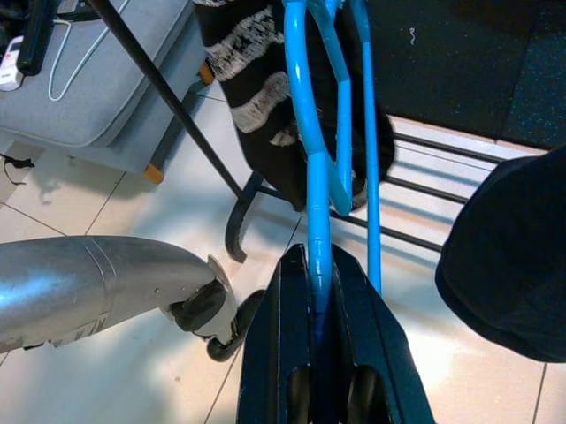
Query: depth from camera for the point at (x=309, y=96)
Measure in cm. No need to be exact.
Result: 11 cm.
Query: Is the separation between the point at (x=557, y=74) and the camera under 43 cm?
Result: Nope.
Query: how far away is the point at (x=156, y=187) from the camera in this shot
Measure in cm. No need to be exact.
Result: 103 cm.
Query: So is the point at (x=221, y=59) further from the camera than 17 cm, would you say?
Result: Yep.
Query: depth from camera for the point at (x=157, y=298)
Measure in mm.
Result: 448 mm.
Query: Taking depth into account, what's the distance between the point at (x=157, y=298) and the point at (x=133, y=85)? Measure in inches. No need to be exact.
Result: 19 in.
